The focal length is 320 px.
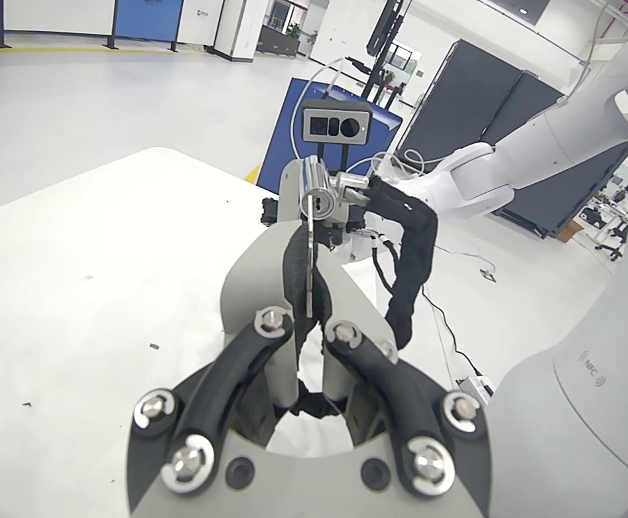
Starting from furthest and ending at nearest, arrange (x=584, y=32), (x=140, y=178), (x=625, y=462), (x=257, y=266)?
(x=584, y=32) → (x=140, y=178) → (x=625, y=462) → (x=257, y=266)

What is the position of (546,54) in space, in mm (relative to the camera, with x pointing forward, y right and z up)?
(5218, 4096, 3582)

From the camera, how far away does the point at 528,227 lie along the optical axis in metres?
4.227

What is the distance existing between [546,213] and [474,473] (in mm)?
5032

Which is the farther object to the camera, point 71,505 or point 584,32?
point 584,32

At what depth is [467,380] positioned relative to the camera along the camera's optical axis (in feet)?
4.570

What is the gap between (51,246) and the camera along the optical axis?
1.340ft

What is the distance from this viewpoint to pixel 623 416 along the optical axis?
26.1 cm

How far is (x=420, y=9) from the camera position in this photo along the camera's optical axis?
5320 millimetres

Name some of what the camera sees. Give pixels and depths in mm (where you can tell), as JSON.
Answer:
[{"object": "thin metal key", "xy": [310, 281], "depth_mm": 122}, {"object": "silver lock", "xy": [321, 194]}, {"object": "black sleeved cable", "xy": [412, 257]}]

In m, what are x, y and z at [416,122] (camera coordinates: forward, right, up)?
(3.792, 1.245, 1.663)

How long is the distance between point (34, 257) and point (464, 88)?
4.146 meters

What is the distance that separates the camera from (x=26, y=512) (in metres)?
0.212

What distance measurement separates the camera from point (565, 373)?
0.325m

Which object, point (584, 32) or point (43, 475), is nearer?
point (43, 475)

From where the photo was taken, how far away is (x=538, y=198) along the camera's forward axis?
13.074 ft

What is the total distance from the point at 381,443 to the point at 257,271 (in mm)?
63

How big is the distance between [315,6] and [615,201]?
6605 millimetres
